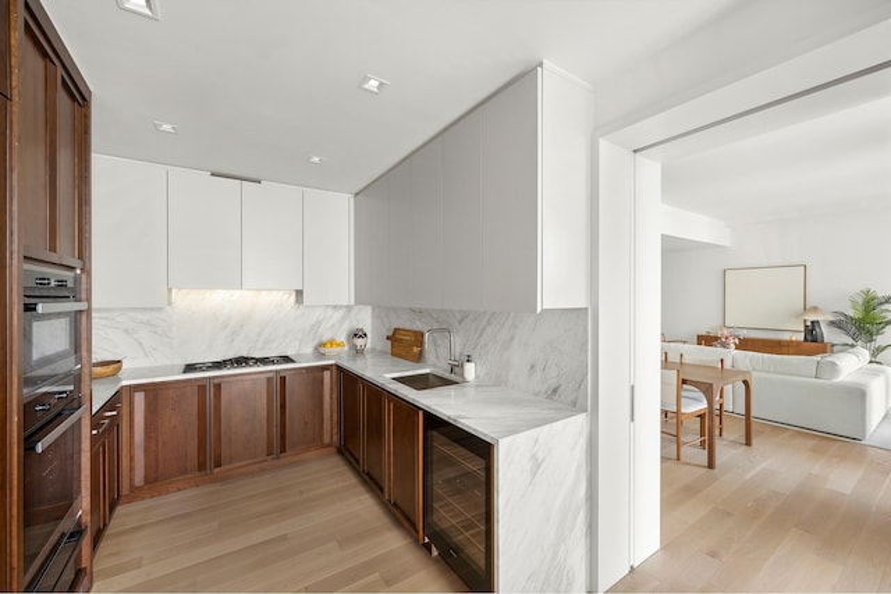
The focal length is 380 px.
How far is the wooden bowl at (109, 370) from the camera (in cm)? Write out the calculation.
Edge pixels: (91, 370), (122, 367)
Real size ≈ 20.9 cm
Apparent size = sqrt((122 - 91)^2 + (370 - 367)^2) = 31 px
Depth = focal length * real size / apparent size = 380 * 20.9 / 31 = 256.2 cm
